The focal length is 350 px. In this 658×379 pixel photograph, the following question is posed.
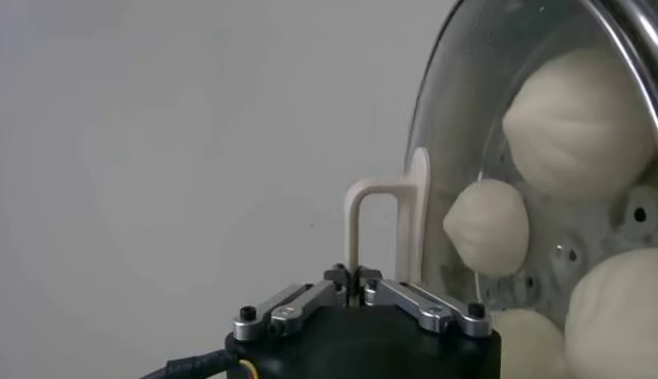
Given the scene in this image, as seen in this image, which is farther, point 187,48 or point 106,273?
point 106,273

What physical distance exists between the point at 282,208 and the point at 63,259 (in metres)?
0.358

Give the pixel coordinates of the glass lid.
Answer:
(466, 122)

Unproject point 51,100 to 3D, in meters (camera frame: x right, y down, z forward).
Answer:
(-0.403, -0.129, 0.501)

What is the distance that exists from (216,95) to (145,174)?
162 millimetres

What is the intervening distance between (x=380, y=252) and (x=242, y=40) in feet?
1.196

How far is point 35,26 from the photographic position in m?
0.484

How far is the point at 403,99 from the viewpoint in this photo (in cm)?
48.4

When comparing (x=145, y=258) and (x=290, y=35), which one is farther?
(x=145, y=258)

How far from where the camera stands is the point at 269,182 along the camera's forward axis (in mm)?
509

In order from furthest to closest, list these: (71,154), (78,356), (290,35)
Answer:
(78,356), (71,154), (290,35)

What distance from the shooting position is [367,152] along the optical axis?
499mm

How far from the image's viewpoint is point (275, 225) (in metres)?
0.521

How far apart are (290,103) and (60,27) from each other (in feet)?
1.110

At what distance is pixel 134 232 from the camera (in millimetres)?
530

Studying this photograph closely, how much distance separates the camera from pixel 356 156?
0.501m

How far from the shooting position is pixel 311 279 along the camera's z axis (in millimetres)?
539

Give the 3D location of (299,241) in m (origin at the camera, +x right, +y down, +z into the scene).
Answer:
(-0.046, 0.080, 0.526)
